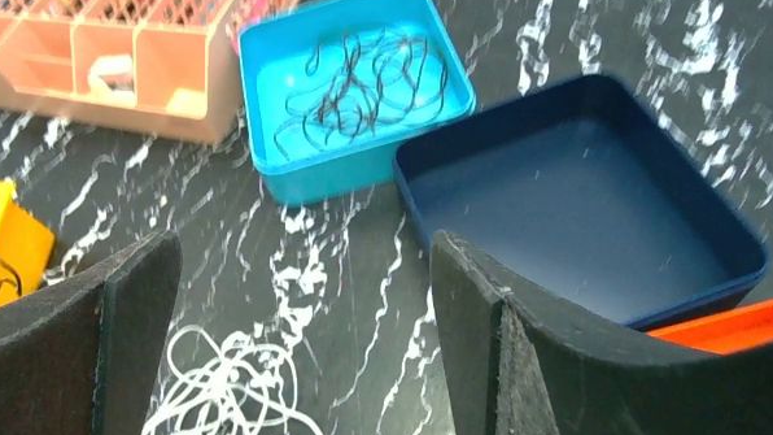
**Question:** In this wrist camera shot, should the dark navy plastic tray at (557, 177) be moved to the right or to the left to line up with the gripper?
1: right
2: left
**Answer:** 2

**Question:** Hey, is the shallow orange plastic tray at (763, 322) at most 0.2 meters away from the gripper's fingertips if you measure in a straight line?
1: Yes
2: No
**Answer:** 2

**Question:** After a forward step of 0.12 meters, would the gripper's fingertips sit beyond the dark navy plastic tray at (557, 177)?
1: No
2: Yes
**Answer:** 1

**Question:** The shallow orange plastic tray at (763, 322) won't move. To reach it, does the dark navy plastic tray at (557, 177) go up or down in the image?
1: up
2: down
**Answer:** 2

